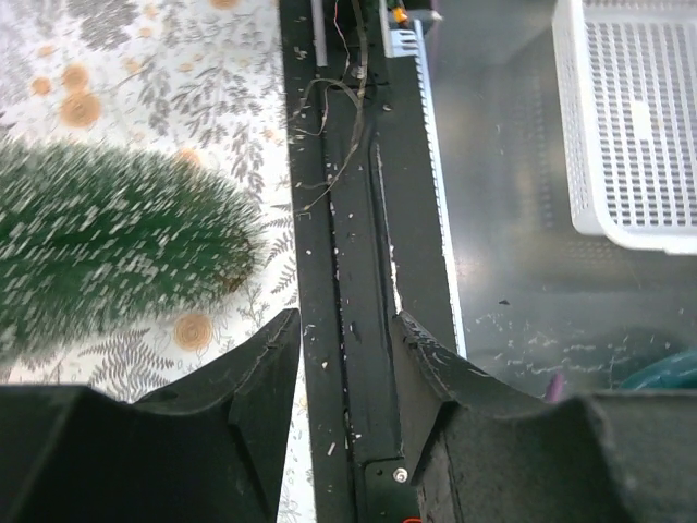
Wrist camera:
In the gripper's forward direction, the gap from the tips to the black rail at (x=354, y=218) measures 26 cm.
